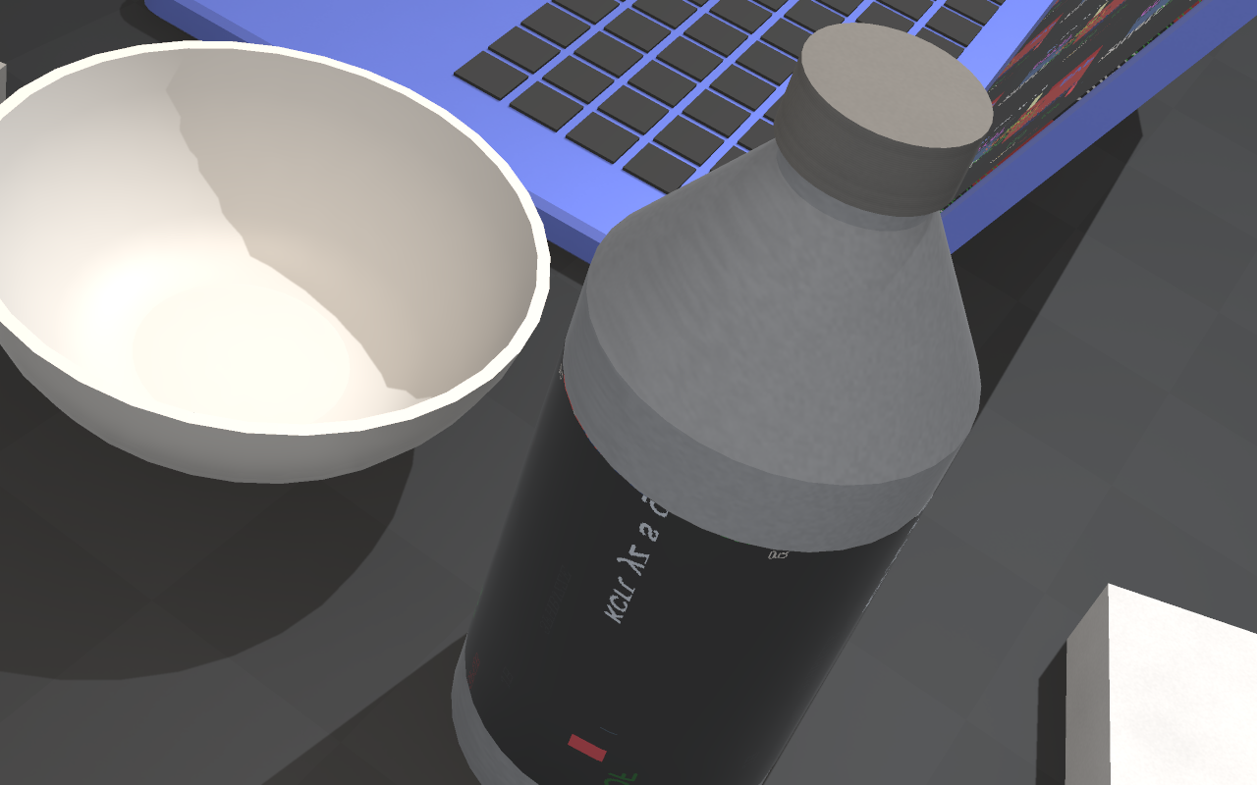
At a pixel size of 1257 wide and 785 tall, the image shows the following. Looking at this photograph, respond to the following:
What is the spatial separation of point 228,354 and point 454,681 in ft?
0.33

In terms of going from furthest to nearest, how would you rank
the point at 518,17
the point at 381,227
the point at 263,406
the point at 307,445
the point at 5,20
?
the point at 518,17
the point at 5,20
the point at 381,227
the point at 263,406
the point at 307,445

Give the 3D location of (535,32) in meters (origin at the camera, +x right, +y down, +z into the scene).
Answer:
(-0.028, -0.108, 0.520)

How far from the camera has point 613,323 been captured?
0.27 meters

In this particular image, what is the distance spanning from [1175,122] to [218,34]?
0.33 m

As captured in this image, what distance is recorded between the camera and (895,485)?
0.890ft

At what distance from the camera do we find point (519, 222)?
1.325 feet

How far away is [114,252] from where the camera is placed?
0.41 meters

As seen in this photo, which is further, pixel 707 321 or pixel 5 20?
pixel 5 20

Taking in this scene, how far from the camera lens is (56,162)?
39.8cm

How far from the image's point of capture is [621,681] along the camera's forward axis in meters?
0.30

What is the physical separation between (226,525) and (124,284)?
0.07 metres

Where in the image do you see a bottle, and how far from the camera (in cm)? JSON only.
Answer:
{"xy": [735, 439], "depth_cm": 26.3}

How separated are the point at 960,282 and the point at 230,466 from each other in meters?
0.25

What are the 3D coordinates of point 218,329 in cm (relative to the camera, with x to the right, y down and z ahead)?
(-9.8, -1.5, 41.1)

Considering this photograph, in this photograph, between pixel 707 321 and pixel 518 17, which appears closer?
pixel 707 321

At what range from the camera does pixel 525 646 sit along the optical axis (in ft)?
1.04

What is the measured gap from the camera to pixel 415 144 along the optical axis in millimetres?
425
